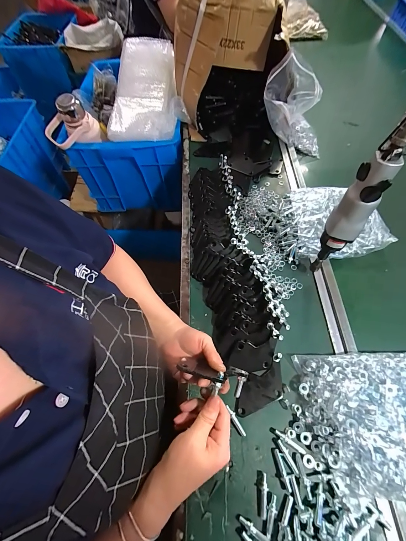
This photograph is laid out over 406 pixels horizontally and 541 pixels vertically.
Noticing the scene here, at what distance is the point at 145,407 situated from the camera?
29.2 centimetres

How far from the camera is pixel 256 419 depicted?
394 millimetres

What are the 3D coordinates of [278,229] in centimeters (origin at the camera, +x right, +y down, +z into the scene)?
(17.7, -9.6, 56.2)

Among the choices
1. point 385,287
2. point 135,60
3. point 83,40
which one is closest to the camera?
point 385,287

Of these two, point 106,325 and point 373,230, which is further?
point 373,230

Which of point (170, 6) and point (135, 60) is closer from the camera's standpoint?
point (135, 60)

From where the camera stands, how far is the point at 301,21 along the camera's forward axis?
1070mm

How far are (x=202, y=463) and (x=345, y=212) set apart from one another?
0.376 meters

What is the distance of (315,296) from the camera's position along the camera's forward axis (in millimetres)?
491

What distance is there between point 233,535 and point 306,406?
0.201 meters

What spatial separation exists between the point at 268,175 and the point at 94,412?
64.8 cm

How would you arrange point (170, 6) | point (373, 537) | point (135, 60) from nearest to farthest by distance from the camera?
point (373, 537), point (135, 60), point (170, 6)

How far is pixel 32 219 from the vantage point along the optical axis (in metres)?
0.245

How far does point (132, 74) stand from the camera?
718 mm

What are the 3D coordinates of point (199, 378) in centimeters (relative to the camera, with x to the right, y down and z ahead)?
(-0.4, 13.7, 30.3)

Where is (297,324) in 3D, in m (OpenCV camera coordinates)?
(0.186, 0.107, 0.472)

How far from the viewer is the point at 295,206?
570mm

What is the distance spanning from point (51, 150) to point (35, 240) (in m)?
1.340

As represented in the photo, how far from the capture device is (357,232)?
37.0 cm

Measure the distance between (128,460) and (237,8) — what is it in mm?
872

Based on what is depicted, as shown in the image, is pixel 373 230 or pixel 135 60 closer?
pixel 373 230

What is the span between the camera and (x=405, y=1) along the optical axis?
3.706 ft

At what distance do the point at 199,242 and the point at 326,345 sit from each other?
32.4 centimetres
